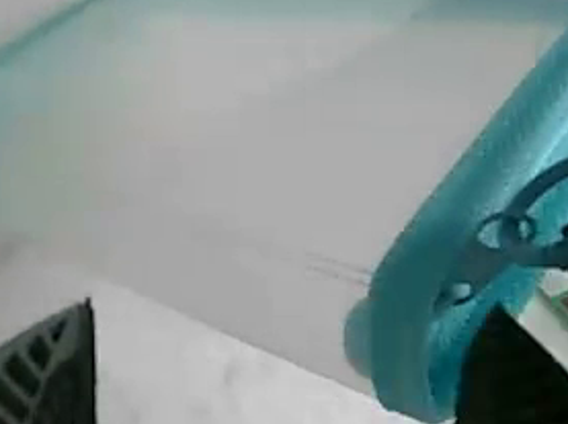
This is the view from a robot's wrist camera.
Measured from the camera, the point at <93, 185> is 31.3 centimetres away.
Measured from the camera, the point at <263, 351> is 32.4 centimetres away.
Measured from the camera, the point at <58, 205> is 31.1 centimetres away.
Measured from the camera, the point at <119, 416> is 30.6 centimetres away.
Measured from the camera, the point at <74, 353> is 11.9 centimetres away.
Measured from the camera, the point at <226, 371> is 31.9 centimetres away.
